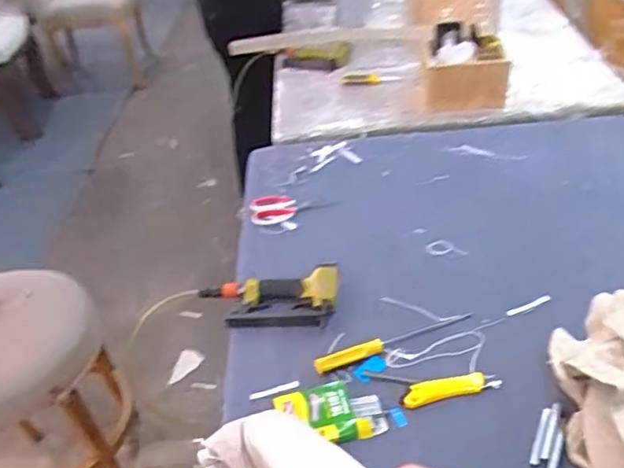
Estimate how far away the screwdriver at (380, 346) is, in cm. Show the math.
Opposite edges: (314, 369), (471, 315)
Physical span across the line of sight ≈ 27.5 cm
Span in the image = sqrt((471 - 314)^2 + (369 - 315)^2) = 166 px
Focal length ≈ 600 px
Depth = focal length * physical span / span in the image = 600 * 27.5 / 166 = 99.4 cm
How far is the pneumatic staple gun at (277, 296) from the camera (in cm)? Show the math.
Opposite edges: (199, 298), (339, 271)
Physical span across the line of sight ≈ 25.4 cm
Span in the image = sqrt((339 - 199)^2 + (298 - 271)^2) = 143 px
Depth = focal length * physical span / span in the image = 600 * 25.4 / 143 = 106.6 cm
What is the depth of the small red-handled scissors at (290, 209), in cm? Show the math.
Opposite edges: (247, 206), (334, 205)
Physical span across the line of sight ≈ 18.8 cm
Span in the image = sqrt((334 - 247)^2 + (206 - 205)^2) = 87 px
Depth = focal length * physical span / span in the image = 600 * 18.8 / 87 = 129.7 cm
